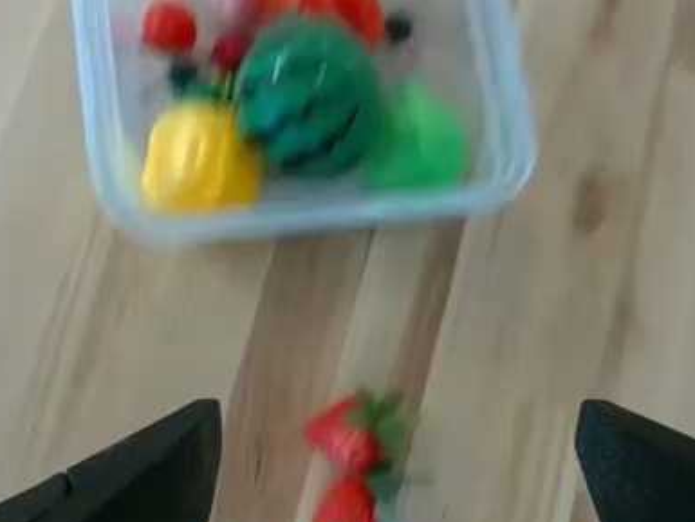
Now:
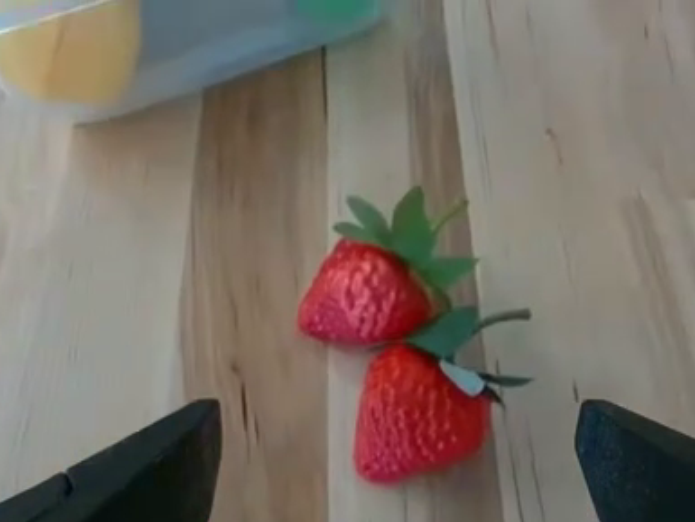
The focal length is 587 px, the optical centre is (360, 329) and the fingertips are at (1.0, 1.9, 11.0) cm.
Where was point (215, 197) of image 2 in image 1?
[272, 313]
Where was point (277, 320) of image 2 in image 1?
[290, 421]
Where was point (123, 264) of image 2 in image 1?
[202, 347]
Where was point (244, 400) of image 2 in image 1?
[258, 466]
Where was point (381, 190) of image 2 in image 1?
[381, 343]
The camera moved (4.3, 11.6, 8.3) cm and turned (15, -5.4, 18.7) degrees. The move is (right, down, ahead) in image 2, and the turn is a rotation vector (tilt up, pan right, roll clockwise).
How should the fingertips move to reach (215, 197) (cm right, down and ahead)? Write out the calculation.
Same point in image 1: (272, 313)
Lens distortion: small
Without the rotation = (272, 313) rotated by (-15, 5.4, -18.7) degrees = (350, 487)
Shift in y = 487 - 197 = 290 px
Pixels from centre = 487 - 329 = 158 px
Depth = (focal length * move down - pixels from centre * move ahead) / shift = (587 * 11.6 - 158 * 8.3) / 290 = (6809.2 - 1311.4) / 290 = 5497.8 / 290 = 19.0 cm
Right of the camera = (x - centre x) * depth / focal length = (215 - 360) * 19.0 / 587 = -4.7 cm
Down from the camera = (y - centre y) * depth / focal length = (197 - 329) * 19.0 / 587 = -4.3 cm
Offset = (right, down, depth) - fingertips = (-4.7, -4.3, 19.0) - (1.0, 1.9, 11.0) = (-5.7, -6.2, 8.0) cm
Between the fingers? no
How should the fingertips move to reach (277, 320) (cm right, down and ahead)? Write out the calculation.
Same point in image 1: (290, 421)
Lens distortion: small
Without the rotation = (290, 421) rotated by (-15, 5.4, -18.7) degrees = (404, 596)
Shift in y = 596 - 320 = 276 px
Pixels from centre = 596 - 329 = 267 px
Depth = (focal length * move down - pixels from centre * move ahead) / shift = (587 * 11.6 - 267 * 8.3) / 276 = (6809.2 - 2216.1) / 276 = 4593.1 / 276 = 16.6 cm
Right of the camera = (x - centre x) * depth / focal length = (277 - 360) * 16.6 / 587 = -2.3 cm
Down from the camera = (y - centre y) * depth / focal length = (320 - 329) * 16.6 / 587 = -0.3 cm
Offset = (right, down, depth) - fingertips = (-2.3, -0.3, 16.6) - (1.0, 1.9, 11.0) = (-3.3, -2.2, 5.6) cm
Between the fingers? no
